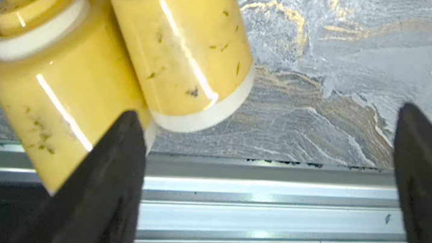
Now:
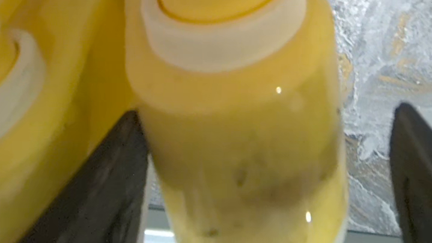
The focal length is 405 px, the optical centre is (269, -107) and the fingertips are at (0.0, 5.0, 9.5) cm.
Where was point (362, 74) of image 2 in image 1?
[312, 25]
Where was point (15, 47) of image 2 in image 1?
out of view
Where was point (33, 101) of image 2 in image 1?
[83, 19]
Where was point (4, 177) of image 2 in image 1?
[71, 50]
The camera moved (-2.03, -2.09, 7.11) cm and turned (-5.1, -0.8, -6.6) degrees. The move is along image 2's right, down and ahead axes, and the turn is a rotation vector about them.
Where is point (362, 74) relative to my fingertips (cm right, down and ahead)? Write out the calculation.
Same point in image 1: (312, 25)
Lens distortion: small
Corrected for the turn = (312, 25) rotated by (5.1, 0.8, 6.6) degrees = (304, -9)
Parallax in y = -9 - 74 = -83 px
Pixels from centre = -9 - (-107) = 98 px
Depth = (focal length * move down - pixels from centre * move ahead) / parallax = (405 * (-2.09) - 98 * 7.11) / (-83) = (-846.45 - 696.78) / (-83) = -1543.23 / (-83) = 18.6 cm
Right of the camera ≈ 4.3 cm
Down from the camera ≈ 7.7 cm
Offset = (right, down, depth) - fingertips = (4.3, 7.7, 18.6) - (0.0, 5.0, 9.5) = (4.3, 2.7, 9.1) cm
Is that point where the fingertips would close? no
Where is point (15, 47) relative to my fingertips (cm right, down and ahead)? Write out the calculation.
Same point in image 1: out of view, so can't triangulate
Estimated depth ≈ 9.3 cm
Right of the camera ≈ -5.9 cm
Down from the camera ≈ 3.3 cm
Offset = (right, down, depth) - fingertips = (-5.9, 3.3, 9.3) - (0.0, 5.0, 9.5) = (-5.9, -1.7, -0.2) cm
Is that point where the fingertips would close? no
